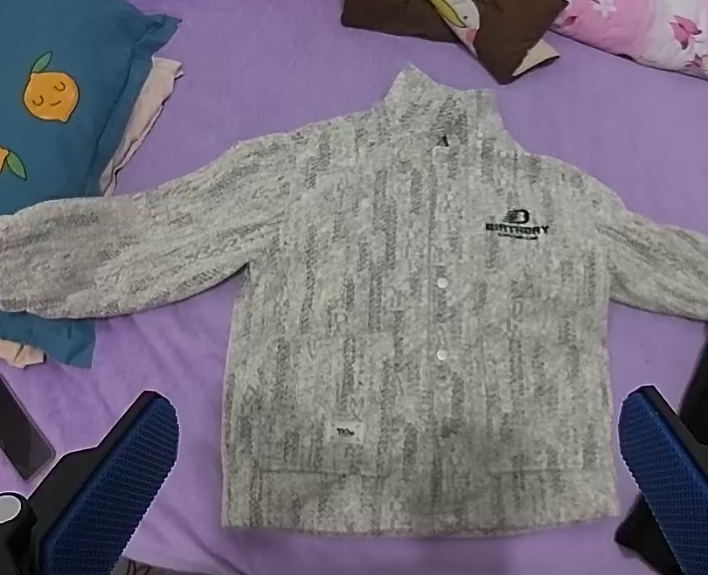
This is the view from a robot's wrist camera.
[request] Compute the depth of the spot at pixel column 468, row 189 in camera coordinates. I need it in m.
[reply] 0.786
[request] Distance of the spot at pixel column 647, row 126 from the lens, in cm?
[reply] 84.8
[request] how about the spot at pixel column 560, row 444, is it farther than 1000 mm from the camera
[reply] no
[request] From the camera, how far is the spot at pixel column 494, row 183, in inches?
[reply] 31.0
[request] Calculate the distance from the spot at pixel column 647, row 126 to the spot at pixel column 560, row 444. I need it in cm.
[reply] 60.1
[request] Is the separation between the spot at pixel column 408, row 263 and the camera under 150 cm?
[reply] yes
